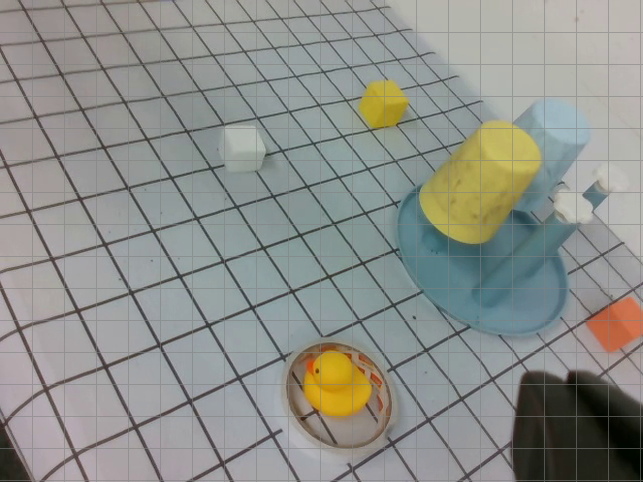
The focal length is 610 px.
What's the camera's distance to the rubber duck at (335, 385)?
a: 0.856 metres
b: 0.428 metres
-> b
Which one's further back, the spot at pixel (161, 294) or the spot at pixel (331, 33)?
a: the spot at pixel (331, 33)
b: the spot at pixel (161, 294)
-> a
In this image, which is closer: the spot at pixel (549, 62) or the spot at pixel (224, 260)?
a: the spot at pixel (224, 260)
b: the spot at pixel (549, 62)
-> a
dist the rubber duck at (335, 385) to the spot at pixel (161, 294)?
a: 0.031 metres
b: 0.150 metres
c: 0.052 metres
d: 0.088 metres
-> b
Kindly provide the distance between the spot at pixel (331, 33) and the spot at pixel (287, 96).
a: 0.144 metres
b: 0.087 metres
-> a
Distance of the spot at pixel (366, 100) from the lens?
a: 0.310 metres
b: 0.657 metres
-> b
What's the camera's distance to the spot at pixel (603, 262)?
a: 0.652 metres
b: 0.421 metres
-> a
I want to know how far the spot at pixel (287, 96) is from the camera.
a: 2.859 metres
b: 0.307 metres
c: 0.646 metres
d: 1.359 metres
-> c
